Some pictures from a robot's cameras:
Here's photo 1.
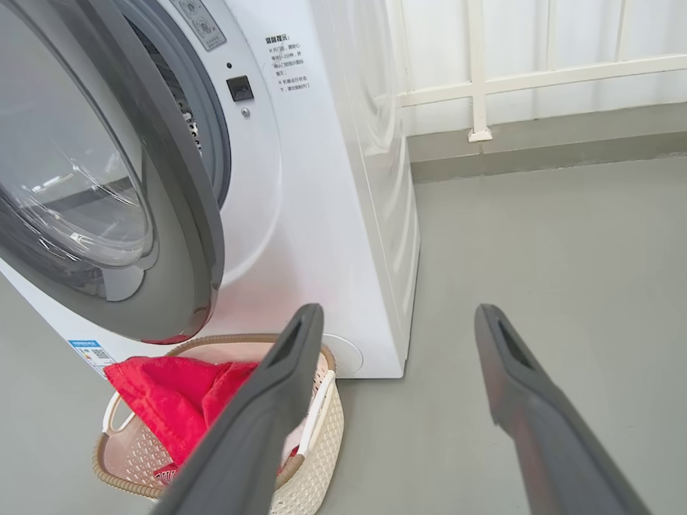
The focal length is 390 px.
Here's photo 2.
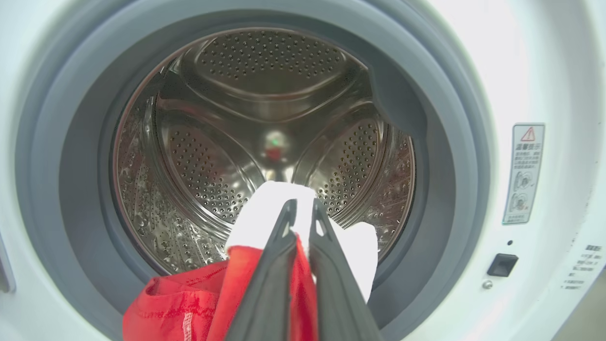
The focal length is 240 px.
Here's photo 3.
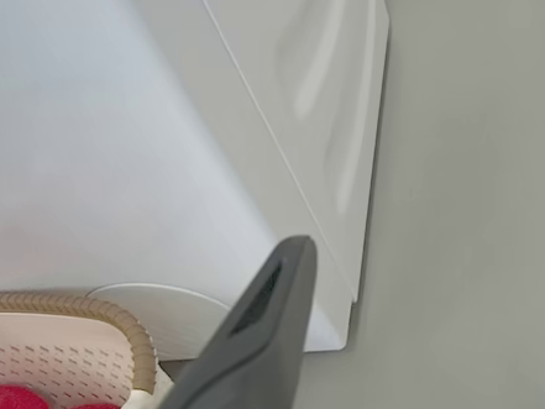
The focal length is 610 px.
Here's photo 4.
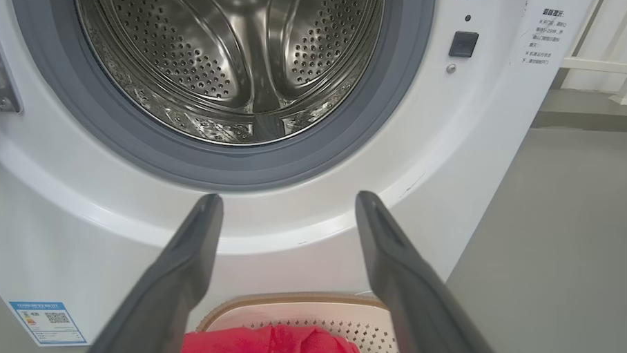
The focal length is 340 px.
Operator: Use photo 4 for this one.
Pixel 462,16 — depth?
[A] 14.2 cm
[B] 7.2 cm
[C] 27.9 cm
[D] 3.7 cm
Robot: C
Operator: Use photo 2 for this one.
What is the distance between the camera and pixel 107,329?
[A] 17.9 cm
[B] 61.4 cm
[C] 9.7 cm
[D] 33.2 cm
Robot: A
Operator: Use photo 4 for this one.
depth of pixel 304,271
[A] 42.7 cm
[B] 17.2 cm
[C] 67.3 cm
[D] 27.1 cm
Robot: A
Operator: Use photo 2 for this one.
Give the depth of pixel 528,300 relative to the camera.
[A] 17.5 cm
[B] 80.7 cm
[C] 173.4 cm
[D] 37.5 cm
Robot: A
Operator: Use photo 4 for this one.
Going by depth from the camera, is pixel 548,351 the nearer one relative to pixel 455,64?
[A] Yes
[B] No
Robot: B
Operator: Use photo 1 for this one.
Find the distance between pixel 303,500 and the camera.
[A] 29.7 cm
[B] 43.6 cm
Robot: B
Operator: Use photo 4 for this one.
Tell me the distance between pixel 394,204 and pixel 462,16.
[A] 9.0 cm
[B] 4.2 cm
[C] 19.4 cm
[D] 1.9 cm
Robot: C
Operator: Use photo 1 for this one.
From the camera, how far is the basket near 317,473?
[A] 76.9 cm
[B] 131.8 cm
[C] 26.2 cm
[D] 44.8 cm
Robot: D
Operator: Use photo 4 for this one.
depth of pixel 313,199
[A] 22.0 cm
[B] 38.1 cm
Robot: B
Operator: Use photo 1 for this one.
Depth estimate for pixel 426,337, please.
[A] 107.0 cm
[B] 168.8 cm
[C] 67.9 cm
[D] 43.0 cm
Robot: C
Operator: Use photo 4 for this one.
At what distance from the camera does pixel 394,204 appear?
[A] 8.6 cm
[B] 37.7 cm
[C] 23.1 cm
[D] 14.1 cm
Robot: B
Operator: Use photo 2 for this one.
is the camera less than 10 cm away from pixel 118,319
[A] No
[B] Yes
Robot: A
